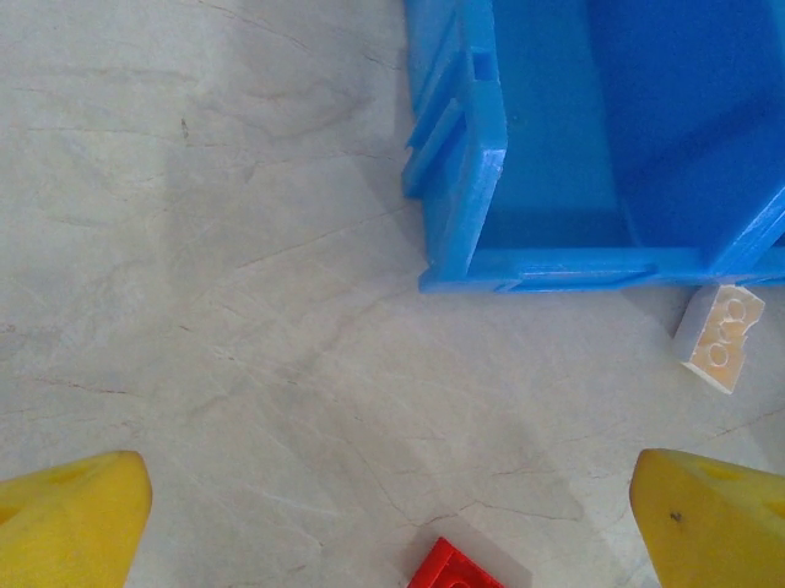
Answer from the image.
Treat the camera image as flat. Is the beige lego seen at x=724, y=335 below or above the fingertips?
above
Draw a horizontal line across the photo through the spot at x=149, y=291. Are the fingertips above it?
no
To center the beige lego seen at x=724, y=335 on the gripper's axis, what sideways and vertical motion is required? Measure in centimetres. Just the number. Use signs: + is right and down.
19.6, 7.0
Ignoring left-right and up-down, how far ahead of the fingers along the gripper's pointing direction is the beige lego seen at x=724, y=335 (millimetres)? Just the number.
170
